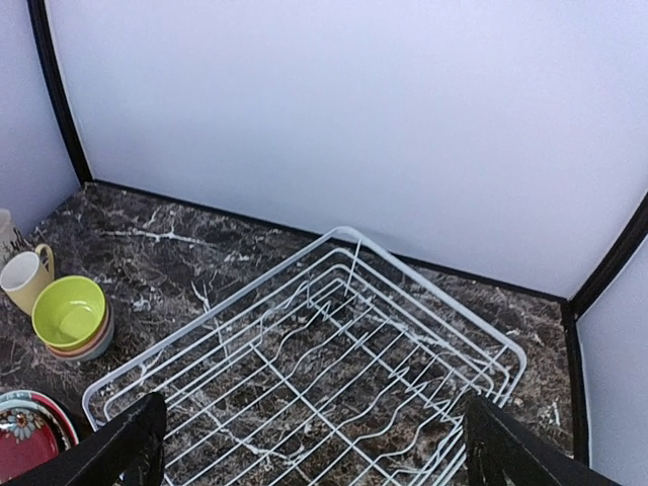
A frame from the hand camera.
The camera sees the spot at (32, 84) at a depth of 54 cm.
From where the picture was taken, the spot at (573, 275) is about 53 cm away.
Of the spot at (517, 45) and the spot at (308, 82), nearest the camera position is the spot at (517, 45).
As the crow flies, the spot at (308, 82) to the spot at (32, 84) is 64 cm.
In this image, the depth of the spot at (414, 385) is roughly 43 cm.
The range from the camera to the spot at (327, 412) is 41 cm.
